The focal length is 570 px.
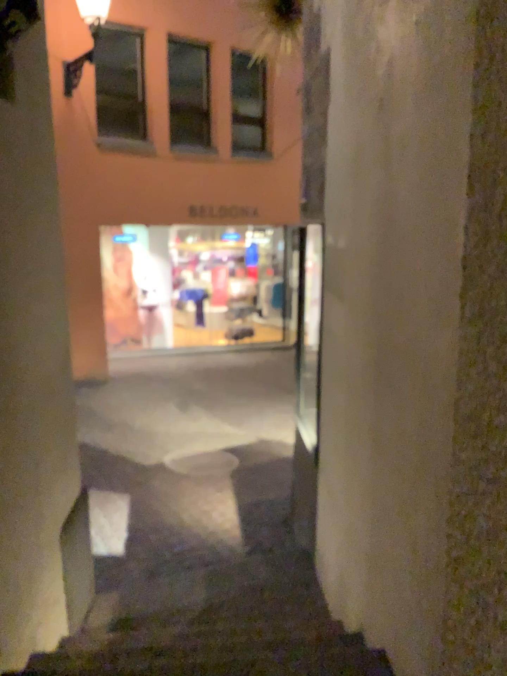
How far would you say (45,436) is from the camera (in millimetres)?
2326

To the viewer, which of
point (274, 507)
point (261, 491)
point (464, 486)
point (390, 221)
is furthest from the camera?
point (261, 491)

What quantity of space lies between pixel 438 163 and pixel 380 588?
147cm

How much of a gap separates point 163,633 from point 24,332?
150 cm

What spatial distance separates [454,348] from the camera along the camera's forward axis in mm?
1339

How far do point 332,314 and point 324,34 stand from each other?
1.46m

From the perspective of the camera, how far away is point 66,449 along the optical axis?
2635mm

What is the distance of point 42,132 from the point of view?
7.64 ft

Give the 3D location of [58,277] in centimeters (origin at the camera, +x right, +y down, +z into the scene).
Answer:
(-86, -24, 252)

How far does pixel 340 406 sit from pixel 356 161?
1106mm

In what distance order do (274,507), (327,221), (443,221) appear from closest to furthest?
(443,221) → (327,221) → (274,507)

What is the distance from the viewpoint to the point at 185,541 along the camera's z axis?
3.88 meters

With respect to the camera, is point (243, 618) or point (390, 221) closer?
point (390, 221)

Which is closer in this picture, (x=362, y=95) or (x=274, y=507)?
(x=362, y=95)

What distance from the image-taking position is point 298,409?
4.12 m

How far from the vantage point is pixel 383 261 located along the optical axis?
6.38 feet

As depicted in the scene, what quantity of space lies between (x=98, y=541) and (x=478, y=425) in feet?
10.1

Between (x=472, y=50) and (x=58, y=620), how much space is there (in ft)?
8.37

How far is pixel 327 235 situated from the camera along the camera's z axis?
277 cm

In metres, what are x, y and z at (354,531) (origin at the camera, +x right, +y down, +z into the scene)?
(0.44, 0.87, 2.48)

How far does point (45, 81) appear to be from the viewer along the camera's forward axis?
2393 millimetres

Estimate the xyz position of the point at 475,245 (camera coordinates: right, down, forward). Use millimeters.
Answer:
(458, -175, 1168)

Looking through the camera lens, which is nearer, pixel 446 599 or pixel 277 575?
pixel 446 599
